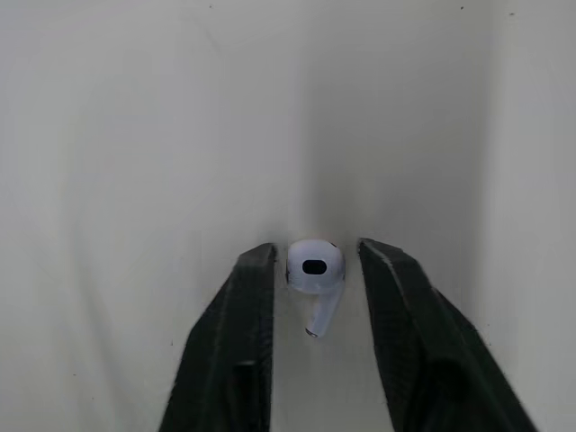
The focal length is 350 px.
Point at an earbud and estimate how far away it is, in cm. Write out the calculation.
Location: (315, 265)
Endpoints: (294, 288), (343, 288)
Size in pixels = 343 − 294 = 49 px
Real size ≈ 1.4 cm
Depth = focal length × real size ÷ size in pixels = 350 × 1.4 ÷ 49 = 10.0 cm
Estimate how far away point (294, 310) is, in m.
0.105
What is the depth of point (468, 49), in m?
0.089
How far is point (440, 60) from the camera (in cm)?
9.0
